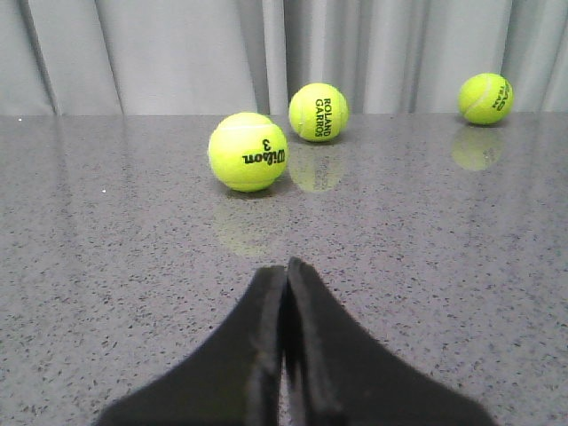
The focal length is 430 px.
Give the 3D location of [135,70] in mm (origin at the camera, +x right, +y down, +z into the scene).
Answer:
(-212, -174, 620)

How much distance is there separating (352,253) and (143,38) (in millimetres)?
465

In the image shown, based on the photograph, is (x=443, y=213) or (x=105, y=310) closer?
(x=105, y=310)

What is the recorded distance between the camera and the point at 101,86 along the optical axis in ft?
2.055

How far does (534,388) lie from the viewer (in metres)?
0.189

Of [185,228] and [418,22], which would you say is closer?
[185,228]

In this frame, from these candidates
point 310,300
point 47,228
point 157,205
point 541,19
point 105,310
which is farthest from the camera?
point 541,19

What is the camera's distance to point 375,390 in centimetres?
6.3

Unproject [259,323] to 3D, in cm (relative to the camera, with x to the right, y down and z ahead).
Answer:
(-0.5, 2.6, 8.6)

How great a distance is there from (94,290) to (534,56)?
0.633m

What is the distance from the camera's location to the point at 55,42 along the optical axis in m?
0.593

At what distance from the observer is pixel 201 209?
0.355m

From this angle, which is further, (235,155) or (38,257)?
(235,155)

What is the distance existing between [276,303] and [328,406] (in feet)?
0.121

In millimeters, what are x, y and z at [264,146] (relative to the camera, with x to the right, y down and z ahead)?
(-16, -37, 351)

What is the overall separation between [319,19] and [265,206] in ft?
1.115

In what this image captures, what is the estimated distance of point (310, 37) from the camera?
2.000 ft

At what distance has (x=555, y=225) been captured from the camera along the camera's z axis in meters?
0.322

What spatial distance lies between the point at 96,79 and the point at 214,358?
63.4 cm

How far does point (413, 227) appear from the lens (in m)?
0.322

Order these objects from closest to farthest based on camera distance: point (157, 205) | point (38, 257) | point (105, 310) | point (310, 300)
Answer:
point (310, 300) → point (105, 310) → point (38, 257) → point (157, 205)

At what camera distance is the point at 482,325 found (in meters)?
0.226

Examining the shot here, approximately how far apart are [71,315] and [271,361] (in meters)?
0.200
